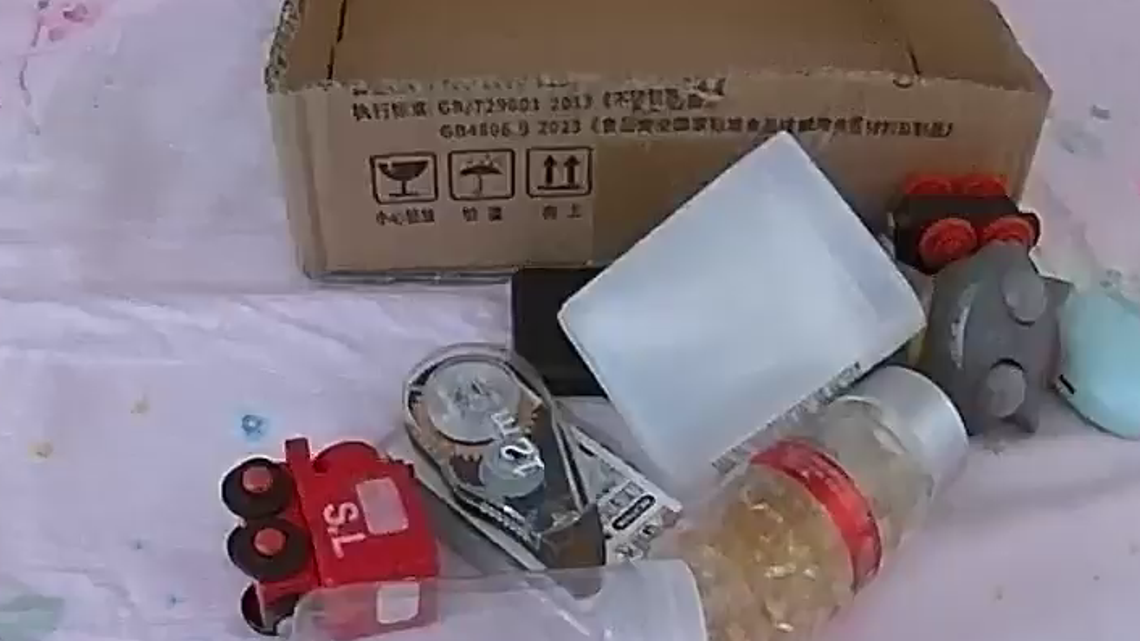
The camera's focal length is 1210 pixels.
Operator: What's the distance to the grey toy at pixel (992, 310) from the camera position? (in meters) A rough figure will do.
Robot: 0.32 meters
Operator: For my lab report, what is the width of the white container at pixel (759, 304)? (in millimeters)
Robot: 83 millimeters
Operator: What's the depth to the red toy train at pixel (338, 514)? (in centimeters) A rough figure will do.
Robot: 31 centimeters
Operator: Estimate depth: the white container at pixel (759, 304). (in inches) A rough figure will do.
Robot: 12 inches
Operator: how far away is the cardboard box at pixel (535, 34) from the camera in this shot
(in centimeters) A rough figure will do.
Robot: 49 centimeters
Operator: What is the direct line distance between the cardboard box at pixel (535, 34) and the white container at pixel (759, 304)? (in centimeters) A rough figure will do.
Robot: 23 centimeters
